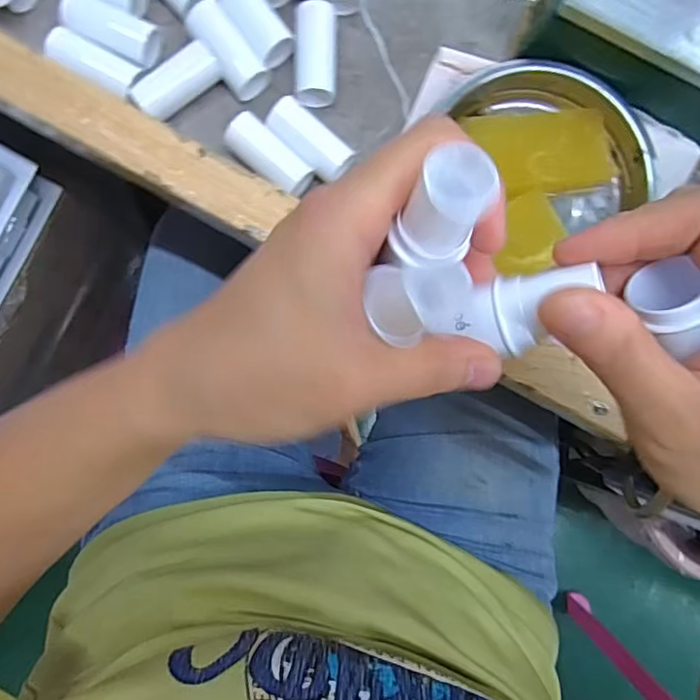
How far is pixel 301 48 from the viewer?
0.299m

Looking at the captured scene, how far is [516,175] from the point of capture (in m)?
0.306

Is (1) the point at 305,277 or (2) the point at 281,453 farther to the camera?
(2) the point at 281,453

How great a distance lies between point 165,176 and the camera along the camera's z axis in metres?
0.277

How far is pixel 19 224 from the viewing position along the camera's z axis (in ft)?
1.513

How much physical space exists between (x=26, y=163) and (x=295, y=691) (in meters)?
0.415

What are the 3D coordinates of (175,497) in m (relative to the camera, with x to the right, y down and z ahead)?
(-0.128, 0.109, 0.395)

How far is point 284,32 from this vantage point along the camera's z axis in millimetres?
297

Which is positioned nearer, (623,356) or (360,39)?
(623,356)

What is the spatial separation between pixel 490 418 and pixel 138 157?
0.295 metres

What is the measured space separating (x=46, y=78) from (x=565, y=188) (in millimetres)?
270

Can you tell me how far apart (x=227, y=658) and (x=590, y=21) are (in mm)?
336

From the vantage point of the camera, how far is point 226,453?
1.371 feet

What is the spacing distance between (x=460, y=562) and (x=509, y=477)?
78 millimetres

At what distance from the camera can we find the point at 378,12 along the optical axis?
0.319 meters

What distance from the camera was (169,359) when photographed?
170 millimetres

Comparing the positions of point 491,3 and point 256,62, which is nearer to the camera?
point 256,62

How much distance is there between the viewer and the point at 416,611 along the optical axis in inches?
12.16

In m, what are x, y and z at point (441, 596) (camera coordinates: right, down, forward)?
(0.054, 0.147, 0.326)

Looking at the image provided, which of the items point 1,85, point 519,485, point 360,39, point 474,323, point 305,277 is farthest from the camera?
point 519,485

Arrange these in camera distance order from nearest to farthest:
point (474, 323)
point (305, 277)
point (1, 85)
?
point (305, 277) → point (474, 323) → point (1, 85)

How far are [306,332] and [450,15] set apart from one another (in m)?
0.251

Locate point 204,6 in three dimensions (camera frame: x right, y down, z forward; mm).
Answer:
(-76, -176, 293)
